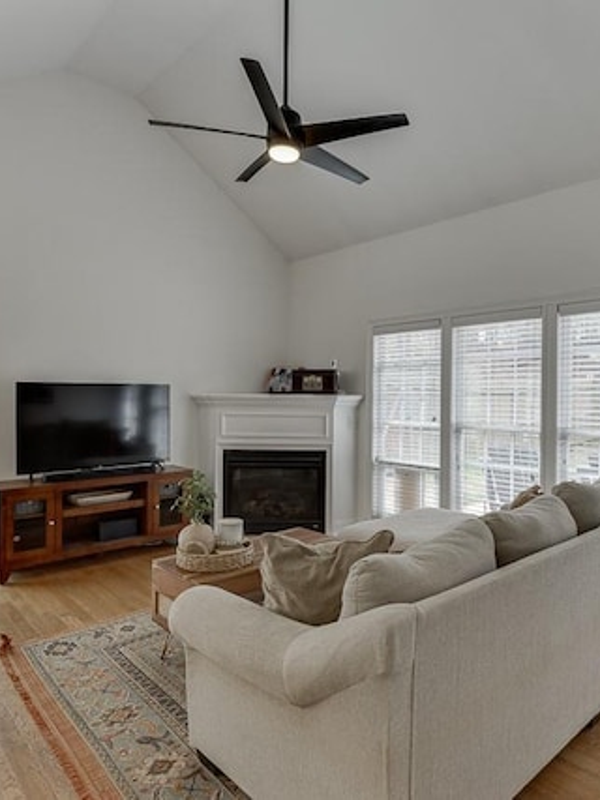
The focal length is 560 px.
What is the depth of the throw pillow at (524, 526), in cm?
213.0
